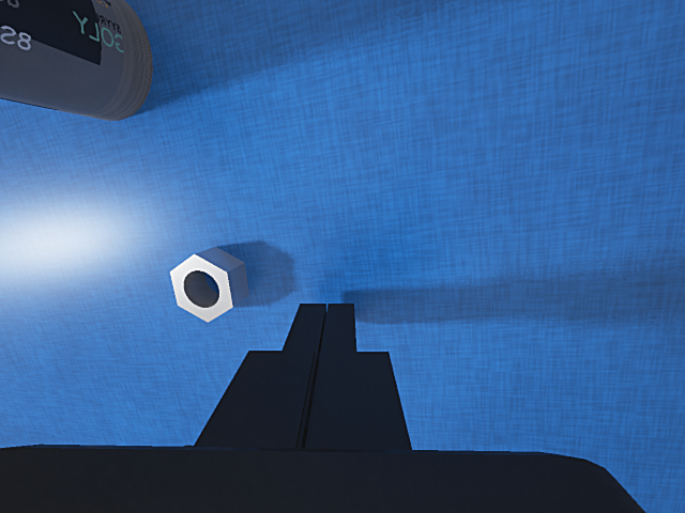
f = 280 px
Q: i need the depth for the nut at (200,291)
Measure in inches.
A: The depth of the nut at (200,291) is 6.0 inches.
Q: depth from camera for the spot at pixel (199,351)
Measure in inches.
A: The distance between the lens and the spot at pixel (199,351) is 6.8 inches.
Q: In this image, is the spot at pixel (275,110) over 2.3 inches away from the camera? Write 1 for yes and 0 for no.
A: 1
Q: For this image, determine the depth of the spot at pixel (164,290). Measure in inches.
A: In this image, the depth of the spot at pixel (164,290) is roughly 6.5 inches.
Q: depth from camera for the spot at pixel (202,96)
Measure in inches.
A: Looking through the camera, the spot at pixel (202,96) is about 5.1 inches away.
Q: How far from the nut at (200,291) is the spot at pixel (644,418) in inches?
A: A string stretched from the spot at pixel (644,418) to the nut at (200,291) would measure 9.1 inches.
